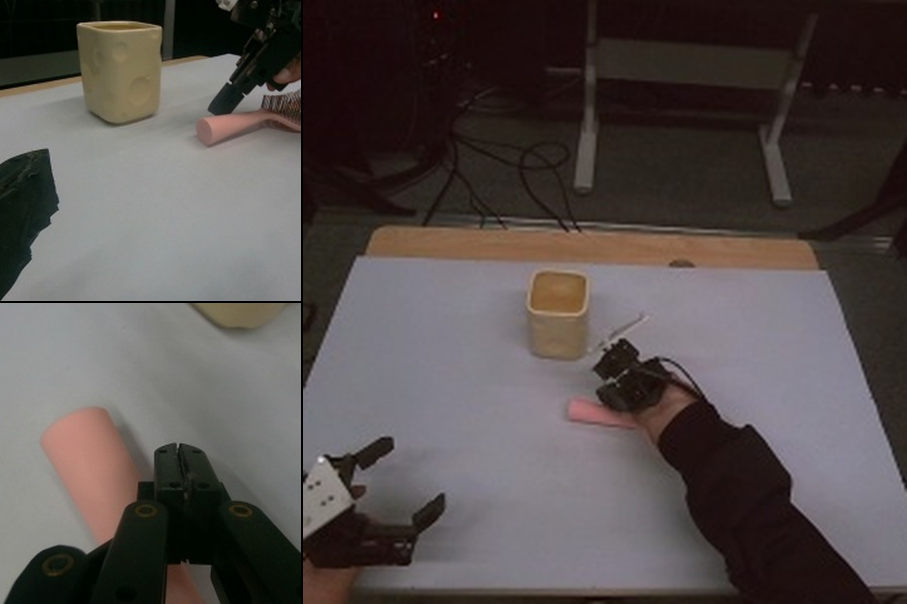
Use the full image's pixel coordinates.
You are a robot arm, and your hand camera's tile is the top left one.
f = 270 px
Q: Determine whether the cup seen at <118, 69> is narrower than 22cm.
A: yes
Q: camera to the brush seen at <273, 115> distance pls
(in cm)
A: 34.0cm
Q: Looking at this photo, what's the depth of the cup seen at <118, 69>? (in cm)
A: 29.7cm
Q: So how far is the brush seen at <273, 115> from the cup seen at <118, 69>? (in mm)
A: 199mm
